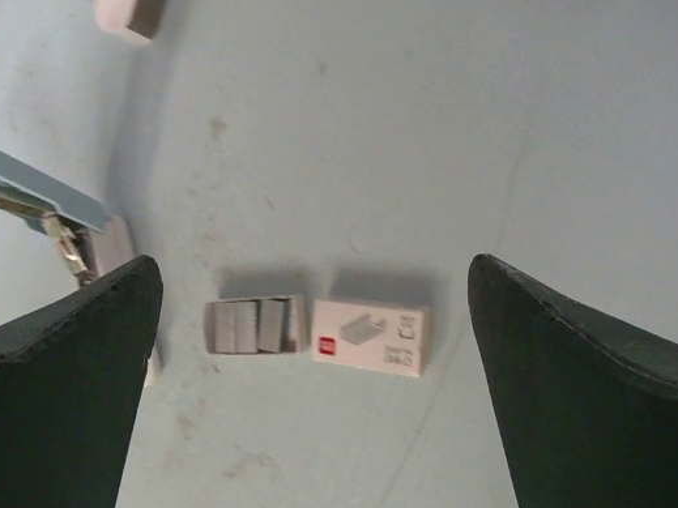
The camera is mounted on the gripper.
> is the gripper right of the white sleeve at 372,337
nope
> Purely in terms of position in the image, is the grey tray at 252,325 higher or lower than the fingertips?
The grey tray at 252,325 is lower in the image.
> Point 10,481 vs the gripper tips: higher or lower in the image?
Point 10,481 is lower in the image.
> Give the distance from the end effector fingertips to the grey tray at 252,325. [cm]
15.7 cm, roughly.
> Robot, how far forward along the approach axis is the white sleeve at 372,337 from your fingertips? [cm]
The white sleeve at 372,337: 3.7 cm.
